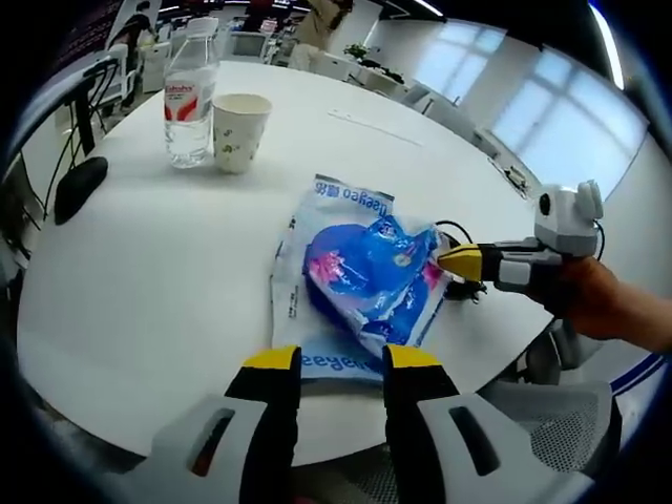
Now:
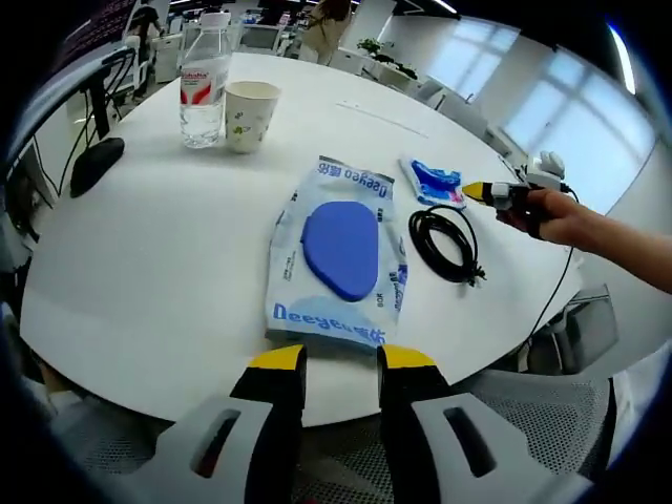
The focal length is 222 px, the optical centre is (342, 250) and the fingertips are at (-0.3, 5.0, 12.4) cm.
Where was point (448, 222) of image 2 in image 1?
[450, 238]
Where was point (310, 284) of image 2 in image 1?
[316, 320]
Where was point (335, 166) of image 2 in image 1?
[333, 185]
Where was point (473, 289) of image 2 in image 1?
[475, 305]
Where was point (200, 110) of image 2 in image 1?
[186, 127]
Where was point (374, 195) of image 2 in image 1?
[374, 216]
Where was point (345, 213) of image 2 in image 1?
[347, 238]
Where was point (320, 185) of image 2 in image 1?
[319, 207]
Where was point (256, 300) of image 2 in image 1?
[260, 339]
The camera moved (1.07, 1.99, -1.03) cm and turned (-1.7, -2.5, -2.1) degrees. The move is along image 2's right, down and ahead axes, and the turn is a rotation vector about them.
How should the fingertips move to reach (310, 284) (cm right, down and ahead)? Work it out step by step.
In image 1: (316, 320)
Lens distortion: too large to triangulate
Estimated depth ≈ 17.0 cm
Right of the camera = (x − centre x) × depth ÷ focal length = (310 − 342) × 17.0 ÷ 222 = -2.5 cm
Down from the camera = (y − centre y) × depth ÷ focal length = (284 − 250) × 17.0 ÷ 222 = 2.6 cm
From the fingertips = (right, down, depth) − fingertips = (-2.5, 2.6, 17.0) − (-0.3, 5.0, 12.4) = (-2.2, -2.4, 4.6) cm
Is that point where the fingertips would close? no
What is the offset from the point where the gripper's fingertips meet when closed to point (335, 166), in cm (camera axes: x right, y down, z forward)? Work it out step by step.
In image 1: (333, 185)
Lens distortion: too large to triangulate
Estimated depth ≈ 24.9 cm
Right of the camera ≈ -0.9 cm
Down from the camera ≈ -9.9 cm
From the fingertips = (right, down, depth) − fingertips = (-0.9, -9.9, 24.9) − (-0.3, 5.0, 12.4) = (-0.6, -14.9, 12.5) cm
Is that point where the fingertips would close? no
